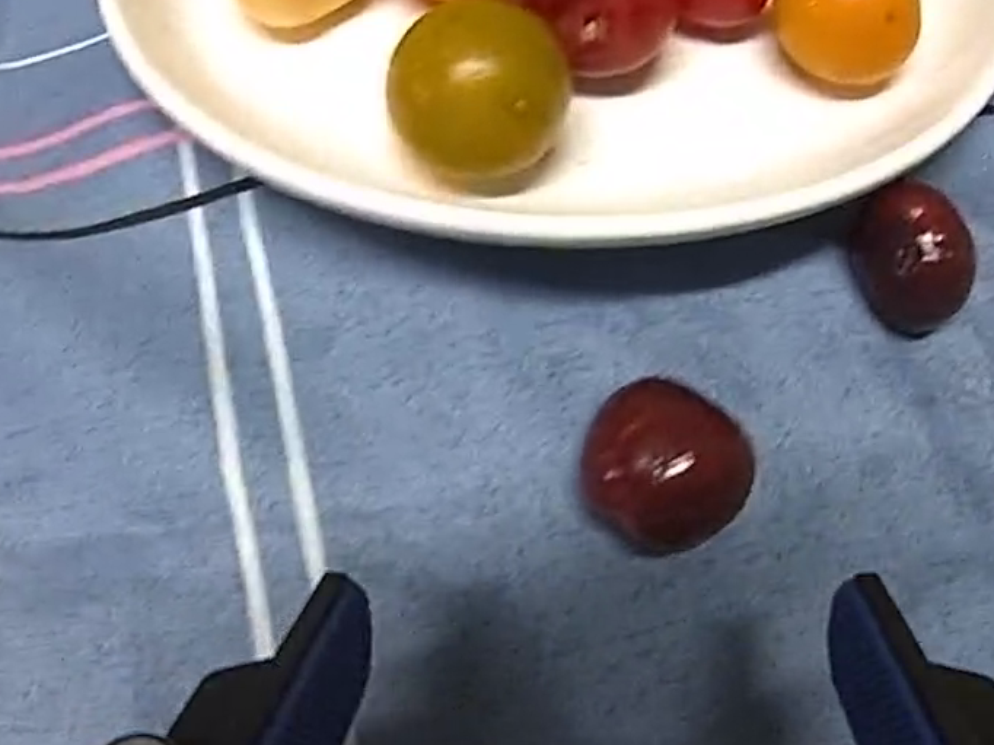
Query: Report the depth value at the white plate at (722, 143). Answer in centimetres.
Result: 20.4 cm
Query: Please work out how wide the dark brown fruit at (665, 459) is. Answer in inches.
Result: 1.2 in
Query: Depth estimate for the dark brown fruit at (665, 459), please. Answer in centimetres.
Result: 15.4 cm
